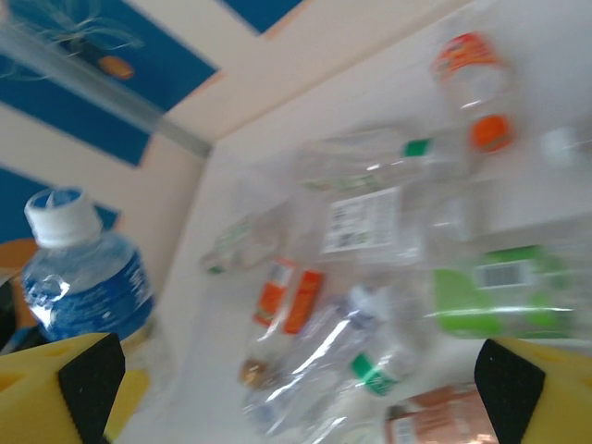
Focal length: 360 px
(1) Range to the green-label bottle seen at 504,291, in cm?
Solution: About 23.2 cm from the camera.
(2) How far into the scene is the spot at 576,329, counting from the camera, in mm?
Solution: About 218 mm from the camera.
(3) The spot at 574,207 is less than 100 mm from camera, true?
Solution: no
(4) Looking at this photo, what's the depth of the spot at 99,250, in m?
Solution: Looks like 0.205 m.
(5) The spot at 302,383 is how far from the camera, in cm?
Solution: The depth is 35.3 cm.
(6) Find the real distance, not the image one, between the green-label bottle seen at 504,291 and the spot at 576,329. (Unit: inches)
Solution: They're about 1.7 in apart.
